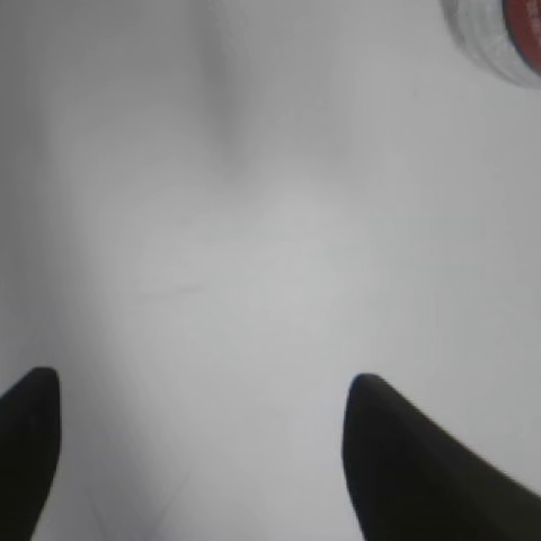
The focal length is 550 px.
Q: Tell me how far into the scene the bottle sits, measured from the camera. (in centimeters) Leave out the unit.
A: 17.3
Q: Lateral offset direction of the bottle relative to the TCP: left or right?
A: right
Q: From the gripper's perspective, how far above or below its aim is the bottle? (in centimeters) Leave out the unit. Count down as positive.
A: -6.8
